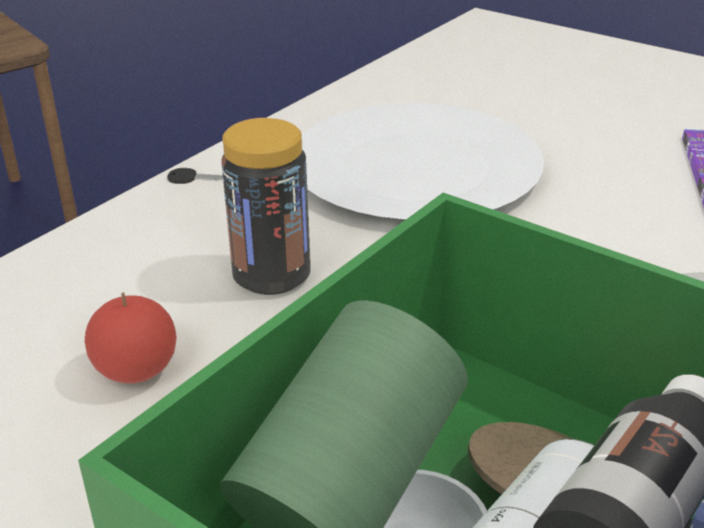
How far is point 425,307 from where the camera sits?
0.629m

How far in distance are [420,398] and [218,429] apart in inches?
4.36

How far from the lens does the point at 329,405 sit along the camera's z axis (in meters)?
0.426

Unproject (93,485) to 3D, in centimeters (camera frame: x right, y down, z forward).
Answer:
(-11.5, 9.9, 41.3)

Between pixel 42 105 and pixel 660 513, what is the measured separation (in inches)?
69.72

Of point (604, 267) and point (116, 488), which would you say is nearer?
point (116, 488)

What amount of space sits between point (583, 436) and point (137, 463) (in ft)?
0.947

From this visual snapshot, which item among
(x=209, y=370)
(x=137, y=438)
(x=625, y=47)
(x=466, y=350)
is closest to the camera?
(x=137, y=438)

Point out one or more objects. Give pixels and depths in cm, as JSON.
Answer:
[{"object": "plate", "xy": [418, 158], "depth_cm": 90.0}, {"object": "jar", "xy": [267, 205], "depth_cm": 66.9}, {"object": "key", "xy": [189, 176], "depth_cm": 87.7}, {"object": "mug", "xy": [349, 425], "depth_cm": 42.0}]

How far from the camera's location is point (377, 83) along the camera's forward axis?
3.499ft

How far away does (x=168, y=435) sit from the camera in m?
0.446

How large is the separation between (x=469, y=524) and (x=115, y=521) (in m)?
0.197

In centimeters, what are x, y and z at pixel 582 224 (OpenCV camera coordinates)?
(19.9, -3.4, 80.3)

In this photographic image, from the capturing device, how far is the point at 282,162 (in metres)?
0.657

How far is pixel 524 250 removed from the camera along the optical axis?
1.903 ft

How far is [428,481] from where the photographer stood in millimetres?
528

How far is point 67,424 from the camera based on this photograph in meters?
0.602

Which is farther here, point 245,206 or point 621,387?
point 245,206
